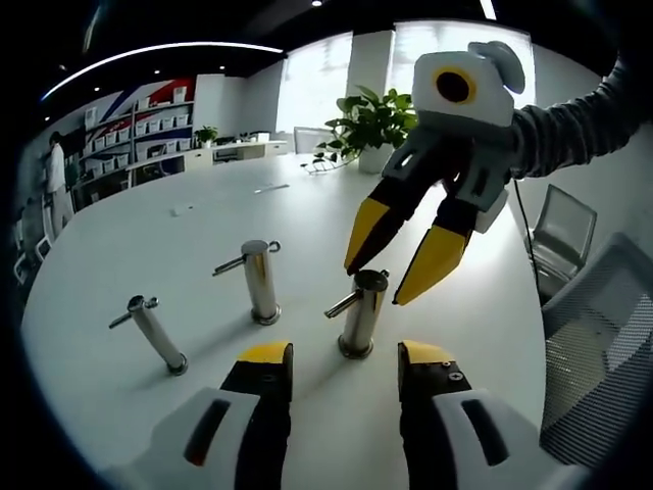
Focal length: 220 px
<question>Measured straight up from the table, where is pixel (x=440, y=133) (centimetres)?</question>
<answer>It's 15.2 centimetres up.</answer>
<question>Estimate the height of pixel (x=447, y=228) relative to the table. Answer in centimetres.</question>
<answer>It's 9.9 centimetres up.</answer>
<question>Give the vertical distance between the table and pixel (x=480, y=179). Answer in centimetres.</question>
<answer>It's 12.8 centimetres up.</answer>
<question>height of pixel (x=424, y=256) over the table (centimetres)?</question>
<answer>It's 8.4 centimetres up.</answer>
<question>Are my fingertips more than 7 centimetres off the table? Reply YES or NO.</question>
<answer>NO</answer>
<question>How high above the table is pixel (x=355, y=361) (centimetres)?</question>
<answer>Its height is 0.0 centimetres.</answer>
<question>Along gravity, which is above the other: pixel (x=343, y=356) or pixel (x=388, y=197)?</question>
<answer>It's pixel (x=388, y=197).</answer>
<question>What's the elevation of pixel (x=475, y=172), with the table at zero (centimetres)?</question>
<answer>It's 13.2 centimetres up.</answer>
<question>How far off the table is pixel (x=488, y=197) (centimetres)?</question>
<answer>It's 12.0 centimetres up.</answer>
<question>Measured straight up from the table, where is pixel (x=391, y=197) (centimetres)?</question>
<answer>Its height is 10.2 centimetres.</answer>
